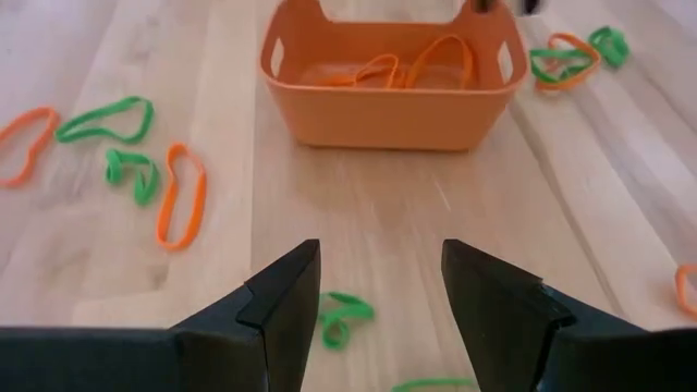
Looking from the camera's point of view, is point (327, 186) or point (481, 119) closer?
point (481, 119)

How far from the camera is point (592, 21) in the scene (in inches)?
12.49

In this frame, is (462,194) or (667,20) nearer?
(462,194)

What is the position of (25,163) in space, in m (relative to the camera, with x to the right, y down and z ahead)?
(-0.224, -0.024, 0.240)

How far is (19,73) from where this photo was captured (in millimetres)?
295

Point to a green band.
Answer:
(343, 316)

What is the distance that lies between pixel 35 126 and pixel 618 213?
40.4 centimetres

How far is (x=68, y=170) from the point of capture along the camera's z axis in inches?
9.36

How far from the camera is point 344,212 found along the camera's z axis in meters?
0.215

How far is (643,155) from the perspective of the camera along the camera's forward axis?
233 mm

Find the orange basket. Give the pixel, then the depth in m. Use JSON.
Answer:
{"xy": [388, 81], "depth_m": 0.264}

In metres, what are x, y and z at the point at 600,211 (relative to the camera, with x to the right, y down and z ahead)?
(0.151, 0.008, 0.211)

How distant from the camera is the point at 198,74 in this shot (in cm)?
28.9

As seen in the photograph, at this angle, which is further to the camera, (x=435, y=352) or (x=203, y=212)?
(x=203, y=212)

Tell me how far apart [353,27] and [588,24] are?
222 mm

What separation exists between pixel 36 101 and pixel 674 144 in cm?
47.1

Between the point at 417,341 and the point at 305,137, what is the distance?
13.8cm

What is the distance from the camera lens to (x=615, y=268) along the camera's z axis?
192 mm

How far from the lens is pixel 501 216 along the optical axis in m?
0.211
